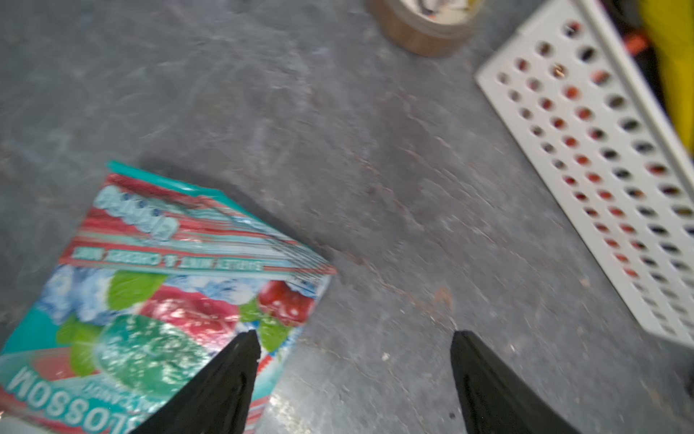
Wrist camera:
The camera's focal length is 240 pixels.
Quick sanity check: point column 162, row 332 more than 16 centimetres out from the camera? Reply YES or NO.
NO
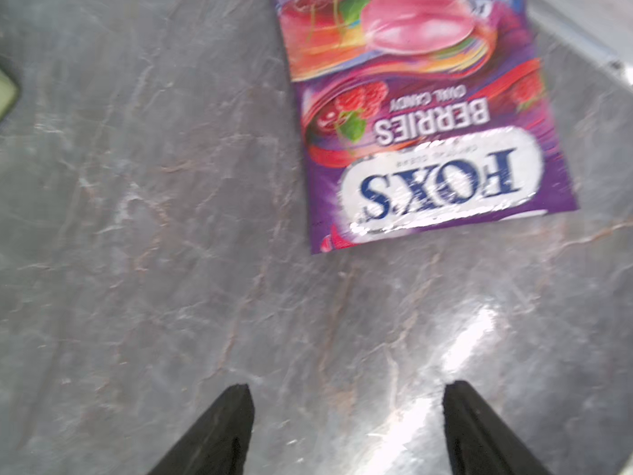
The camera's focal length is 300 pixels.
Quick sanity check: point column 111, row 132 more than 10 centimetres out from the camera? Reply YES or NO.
YES
